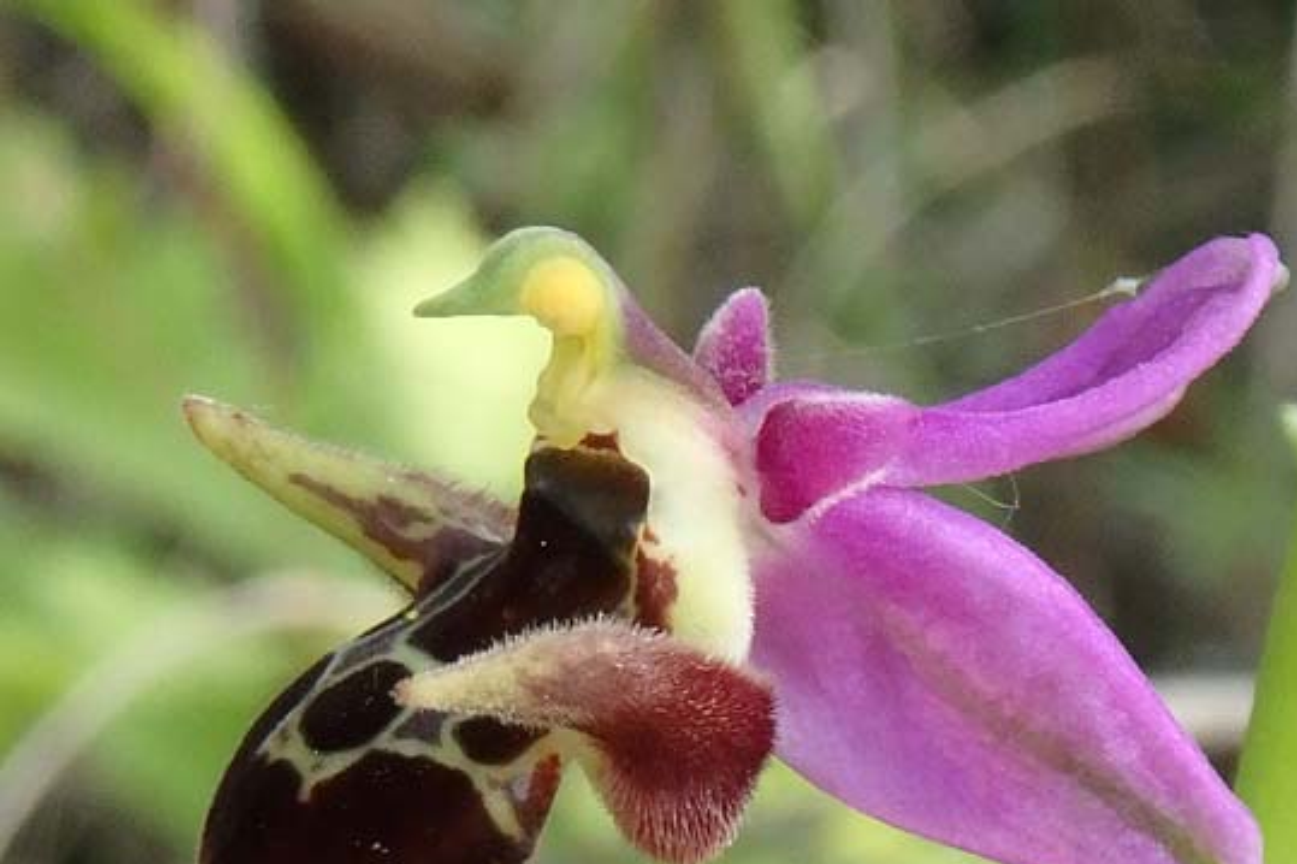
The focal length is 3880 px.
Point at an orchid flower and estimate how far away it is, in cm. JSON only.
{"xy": [708, 643], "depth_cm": 8.2}
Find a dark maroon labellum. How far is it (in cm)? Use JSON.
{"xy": [403, 785], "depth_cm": 8.1}
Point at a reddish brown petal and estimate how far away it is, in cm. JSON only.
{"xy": [631, 723], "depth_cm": 8.0}
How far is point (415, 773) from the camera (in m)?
0.081
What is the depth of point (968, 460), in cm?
8.2
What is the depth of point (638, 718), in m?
0.080
